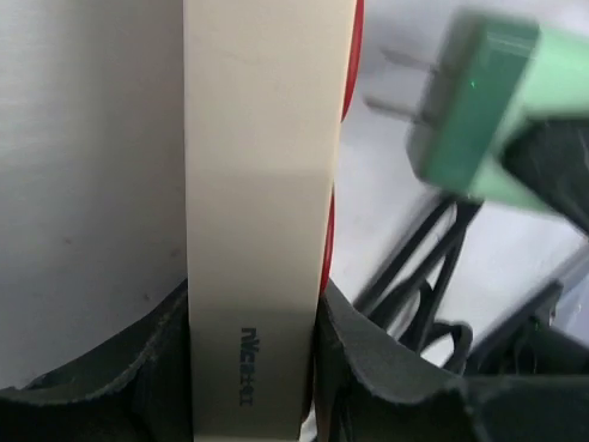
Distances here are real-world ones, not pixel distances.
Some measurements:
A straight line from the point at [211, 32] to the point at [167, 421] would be 71 mm long.
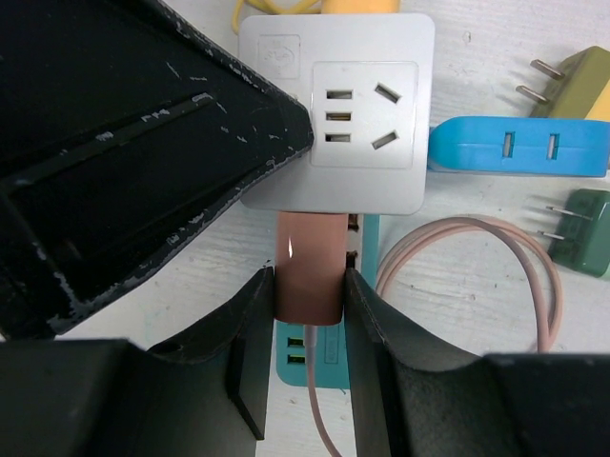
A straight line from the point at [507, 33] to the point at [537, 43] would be 16 mm long.
